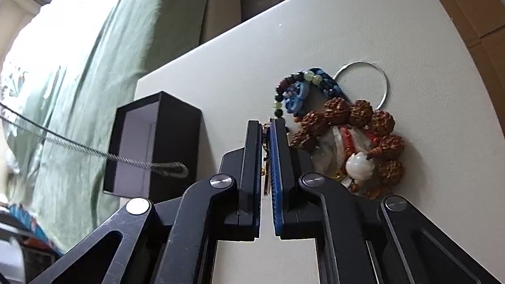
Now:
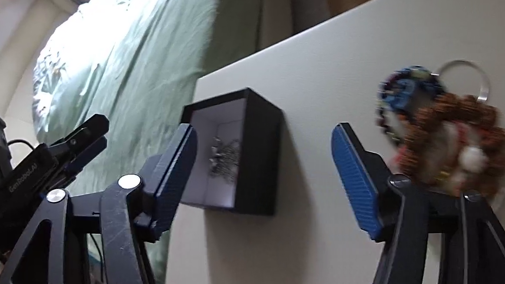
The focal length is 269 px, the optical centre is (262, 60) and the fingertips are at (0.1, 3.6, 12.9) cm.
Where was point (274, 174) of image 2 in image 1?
[192, 171]
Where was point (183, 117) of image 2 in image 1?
[116, 119]
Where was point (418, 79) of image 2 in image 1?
[311, 83]
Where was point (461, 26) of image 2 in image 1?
[368, 25]
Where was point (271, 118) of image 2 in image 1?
[188, 118]
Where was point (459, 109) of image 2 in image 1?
[348, 114]
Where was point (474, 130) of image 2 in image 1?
[364, 136]
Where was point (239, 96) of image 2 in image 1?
[155, 99]
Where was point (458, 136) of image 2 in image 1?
[346, 142]
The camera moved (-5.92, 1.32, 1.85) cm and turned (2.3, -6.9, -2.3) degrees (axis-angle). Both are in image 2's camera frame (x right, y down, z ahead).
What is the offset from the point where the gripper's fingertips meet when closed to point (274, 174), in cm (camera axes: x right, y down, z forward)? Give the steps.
Match in image 1: (192, 171)
Lens distortion: too large to triangulate
Estimated depth ≈ 24.4 cm
Right of the camera ≈ 1.2 cm
Down from the camera ≈ 11.0 cm
Offset = (right, down, depth) - fingertips = (1.2, 11.0, 24.4) - (0.1, 3.6, 12.9) = (1.1, 7.4, 11.5) cm
Between the fingers? no
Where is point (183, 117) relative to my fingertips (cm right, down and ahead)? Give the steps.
Match in image 1: (116, 119)
Lens distortion: too large to triangulate
Estimated depth ≈ 30.0 cm
Right of the camera ≈ -9.2 cm
Down from the camera ≈ 6.7 cm
Offset = (right, down, depth) - fingertips = (-9.2, 6.7, 30.0) - (0.1, 3.6, 12.9) = (-9.3, 3.1, 17.1) cm
Between the fingers? no
